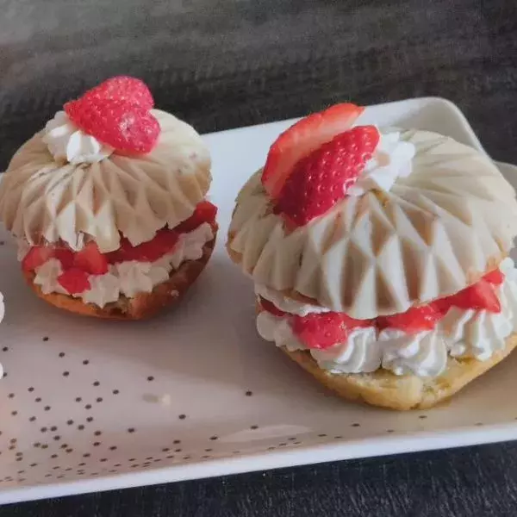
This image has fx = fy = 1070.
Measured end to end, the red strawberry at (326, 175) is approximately 31 mm.
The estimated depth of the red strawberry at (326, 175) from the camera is 263 mm.
